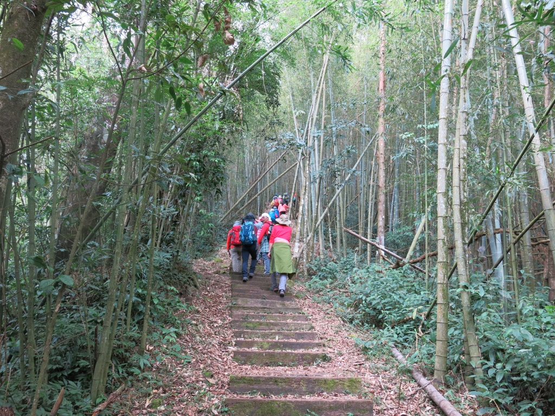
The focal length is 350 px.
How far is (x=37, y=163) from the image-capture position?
2842 mm

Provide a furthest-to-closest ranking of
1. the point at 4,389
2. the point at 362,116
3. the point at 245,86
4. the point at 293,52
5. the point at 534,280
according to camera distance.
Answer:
the point at 362,116 > the point at 293,52 > the point at 245,86 > the point at 534,280 > the point at 4,389

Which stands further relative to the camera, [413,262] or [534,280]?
[413,262]

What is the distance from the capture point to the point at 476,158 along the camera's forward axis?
3.94 metres

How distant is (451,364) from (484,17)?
502 cm

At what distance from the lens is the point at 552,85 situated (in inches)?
191

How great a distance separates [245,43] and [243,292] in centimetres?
380

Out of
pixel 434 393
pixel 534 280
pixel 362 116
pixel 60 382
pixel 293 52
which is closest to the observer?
pixel 60 382

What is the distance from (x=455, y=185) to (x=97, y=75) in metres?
3.86

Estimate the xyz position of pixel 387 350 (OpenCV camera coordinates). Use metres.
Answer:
(1.18, 1.53, 3.73)

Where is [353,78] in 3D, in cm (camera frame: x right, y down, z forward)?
(228, -386, 1040)

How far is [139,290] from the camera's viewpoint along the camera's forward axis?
11.3 ft

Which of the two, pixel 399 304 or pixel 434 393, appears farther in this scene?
pixel 399 304

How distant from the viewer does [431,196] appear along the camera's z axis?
5.35 m

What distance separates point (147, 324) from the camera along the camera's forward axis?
3.13 metres

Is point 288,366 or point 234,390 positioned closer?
point 234,390

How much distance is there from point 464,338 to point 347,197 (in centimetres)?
891

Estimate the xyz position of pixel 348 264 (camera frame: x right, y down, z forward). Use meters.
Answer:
(1.46, 1.16, 7.17)

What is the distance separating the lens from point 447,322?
3086mm

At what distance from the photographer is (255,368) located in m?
3.47

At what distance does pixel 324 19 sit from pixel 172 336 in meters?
6.17

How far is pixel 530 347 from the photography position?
2.64 meters

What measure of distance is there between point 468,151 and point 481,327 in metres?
1.92
